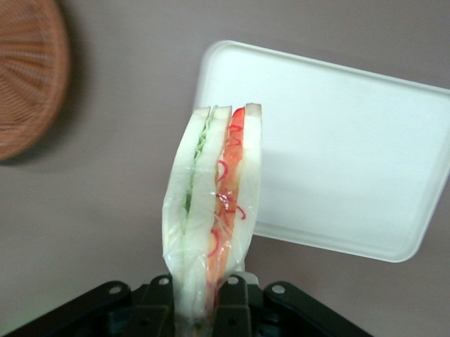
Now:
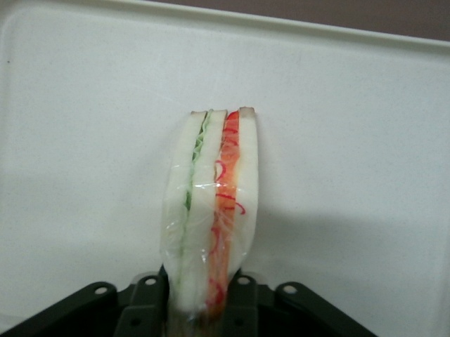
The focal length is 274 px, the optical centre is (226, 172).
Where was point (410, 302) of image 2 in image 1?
[400, 215]
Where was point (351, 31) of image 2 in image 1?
[394, 76]
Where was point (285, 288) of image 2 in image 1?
on the gripper
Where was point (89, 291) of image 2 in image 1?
on the gripper
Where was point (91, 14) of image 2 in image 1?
[258, 55]
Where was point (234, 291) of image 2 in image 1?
on the gripper
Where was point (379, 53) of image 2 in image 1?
[407, 89]
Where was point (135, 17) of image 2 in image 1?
[281, 59]
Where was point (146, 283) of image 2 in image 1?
on the gripper
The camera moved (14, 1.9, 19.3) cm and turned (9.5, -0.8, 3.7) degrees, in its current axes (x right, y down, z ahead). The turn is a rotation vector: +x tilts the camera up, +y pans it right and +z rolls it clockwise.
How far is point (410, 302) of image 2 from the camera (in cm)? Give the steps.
In image 1: (400, 215)
Lens distortion: small
With the camera's turn undone = (400, 215) rotated by (-9.5, 0.8, -3.7) degrees = (416, 252)
Parallax in y = 252 - 302 = -50 px
Pixels from centre = 252 - 172 = 80 px
Depth = (focal length * move down - pixels from centre * move ahead) / parallax = (274 * 1.9 - 80 * 19.3) / (-50) = (520.6 - 1544) / (-50) = -1023.4 / (-50) = 20.5 cm
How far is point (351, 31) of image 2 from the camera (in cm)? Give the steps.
In image 1: (394, 76)
Lens distortion: small
With the camera's turn undone = (394, 76) rotated by (-9.5, 0.8, -3.7) degrees = (387, 114)
Parallax in y = 114 - 31 = 83 px
Pixels from centre = 114 - 172 = -58 px
Depth = (focal length * move down - pixels from centre * move ahead) / parallax = (274 * 1.9 - (-58) * 19.3) / 83 = (520.6 - (-1119.4)) / 83 = 1640 / 83 = 19.8 cm
